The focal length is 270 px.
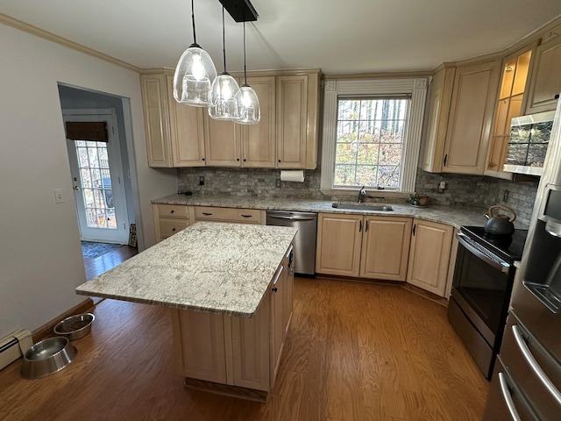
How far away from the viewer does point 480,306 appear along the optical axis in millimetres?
1924

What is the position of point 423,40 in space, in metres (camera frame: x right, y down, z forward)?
(1.14, -1.35, 2.15)

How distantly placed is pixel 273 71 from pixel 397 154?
177 centimetres

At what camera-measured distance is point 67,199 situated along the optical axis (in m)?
2.31

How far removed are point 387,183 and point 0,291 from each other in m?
3.73

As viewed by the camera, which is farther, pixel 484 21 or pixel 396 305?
pixel 396 305

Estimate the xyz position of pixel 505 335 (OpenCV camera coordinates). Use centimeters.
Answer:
(111, 62, 133)

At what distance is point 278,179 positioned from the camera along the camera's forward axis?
358cm

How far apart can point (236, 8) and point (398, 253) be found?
2611mm

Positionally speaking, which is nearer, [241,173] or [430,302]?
[430,302]

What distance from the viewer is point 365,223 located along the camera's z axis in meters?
2.90

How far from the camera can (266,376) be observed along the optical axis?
1541 mm

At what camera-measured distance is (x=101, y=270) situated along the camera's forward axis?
10.9 ft

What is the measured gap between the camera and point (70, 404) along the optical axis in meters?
1.60

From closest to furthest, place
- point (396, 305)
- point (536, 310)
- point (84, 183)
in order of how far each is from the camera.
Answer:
point (536, 310) < point (396, 305) < point (84, 183)

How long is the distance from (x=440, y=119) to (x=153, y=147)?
10.4 ft

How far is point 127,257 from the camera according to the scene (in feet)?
12.3

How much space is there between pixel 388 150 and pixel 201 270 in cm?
280

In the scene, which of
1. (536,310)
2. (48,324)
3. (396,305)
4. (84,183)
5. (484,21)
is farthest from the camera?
(84,183)

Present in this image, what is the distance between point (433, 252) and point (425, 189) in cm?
94

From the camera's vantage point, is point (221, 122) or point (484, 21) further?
point (221, 122)

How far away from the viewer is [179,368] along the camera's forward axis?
166 cm

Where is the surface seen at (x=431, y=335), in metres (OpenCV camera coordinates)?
(1.25, 1.03, 2.23)
